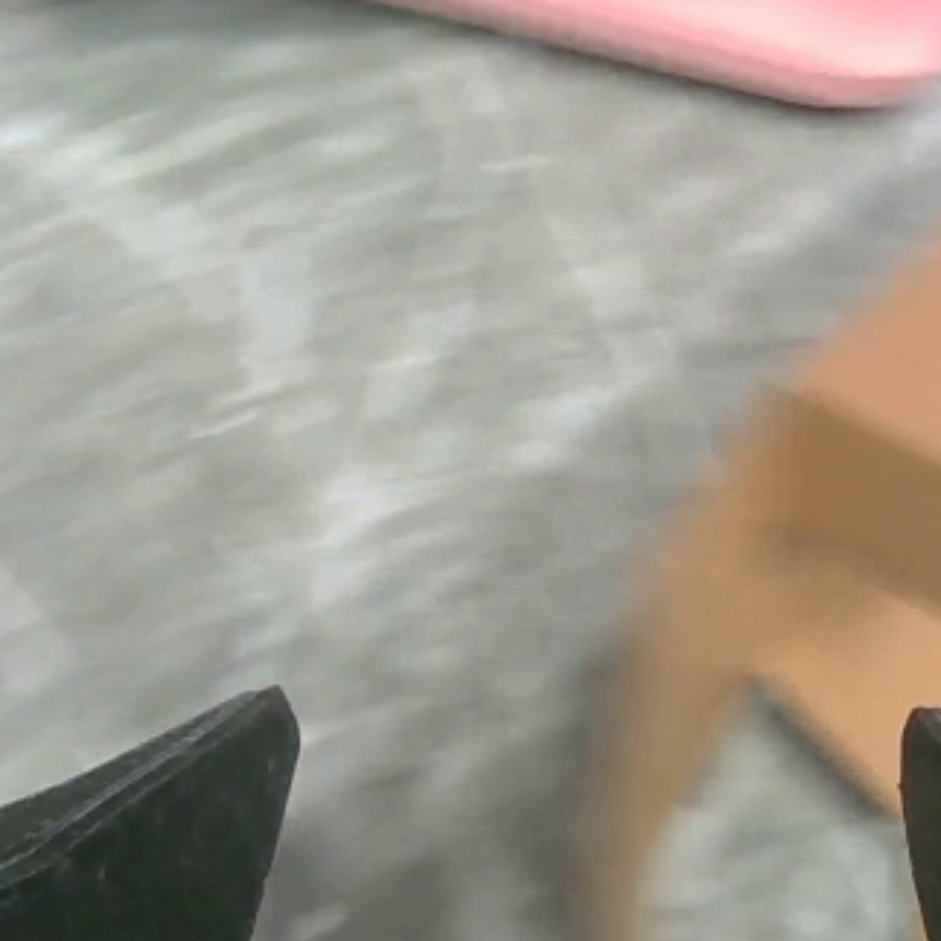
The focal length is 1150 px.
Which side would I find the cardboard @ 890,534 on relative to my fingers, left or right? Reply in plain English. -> For alignment with the cardboard @ 890,534, the direction of travel is right.
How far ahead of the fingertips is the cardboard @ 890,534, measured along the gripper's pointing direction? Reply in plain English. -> In the gripper's forward direction, the gap from the tips to the cardboard @ 890,534 measures 8.4 cm.
